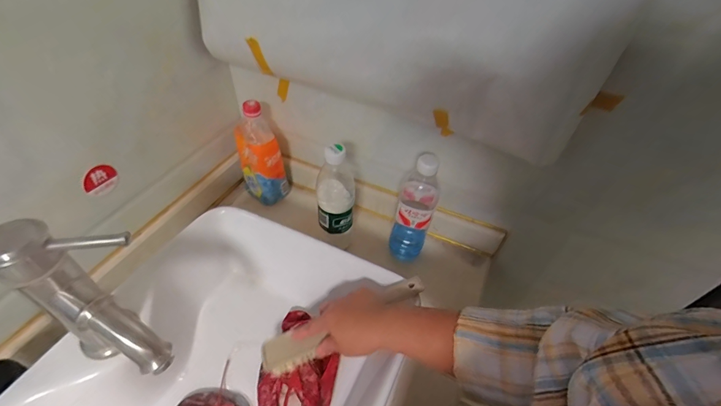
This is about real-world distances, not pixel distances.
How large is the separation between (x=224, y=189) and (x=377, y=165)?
350 millimetres

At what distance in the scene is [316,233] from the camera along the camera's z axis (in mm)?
679

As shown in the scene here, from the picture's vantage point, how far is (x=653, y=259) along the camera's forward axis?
570 mm

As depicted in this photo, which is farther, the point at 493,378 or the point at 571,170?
the point at 571,170

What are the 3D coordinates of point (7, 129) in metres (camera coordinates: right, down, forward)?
(-0.398, -0.082, 0.391)

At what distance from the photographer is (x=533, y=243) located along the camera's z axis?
657 millimetres

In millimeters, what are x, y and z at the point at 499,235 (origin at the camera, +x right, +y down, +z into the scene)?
(256, 60, 637)

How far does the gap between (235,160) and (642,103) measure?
694 mm

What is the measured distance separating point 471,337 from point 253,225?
1.187 ft

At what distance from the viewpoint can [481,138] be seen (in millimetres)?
560

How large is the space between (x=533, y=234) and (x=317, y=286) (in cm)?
39.8

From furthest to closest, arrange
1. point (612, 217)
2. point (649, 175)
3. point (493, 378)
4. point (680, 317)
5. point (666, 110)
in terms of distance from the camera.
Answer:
point (612, 217) → point (649, 175) → point (666, 110) → point (493, 378) → point (680, 317)

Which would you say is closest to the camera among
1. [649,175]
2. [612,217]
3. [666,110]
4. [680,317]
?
[680,317]

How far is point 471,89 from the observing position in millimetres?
498

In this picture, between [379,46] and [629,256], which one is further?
[629,256]

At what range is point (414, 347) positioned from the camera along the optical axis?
383 mm

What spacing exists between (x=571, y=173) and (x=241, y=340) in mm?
565

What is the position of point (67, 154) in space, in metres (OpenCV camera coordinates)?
(-0.385, -0.064, 0.456)

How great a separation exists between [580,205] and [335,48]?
466mm

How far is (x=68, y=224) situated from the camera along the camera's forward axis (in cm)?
46.5

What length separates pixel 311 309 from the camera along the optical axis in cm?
55.0

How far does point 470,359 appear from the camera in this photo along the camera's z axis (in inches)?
13.50

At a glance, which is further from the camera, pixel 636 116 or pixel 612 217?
pixel 612 217
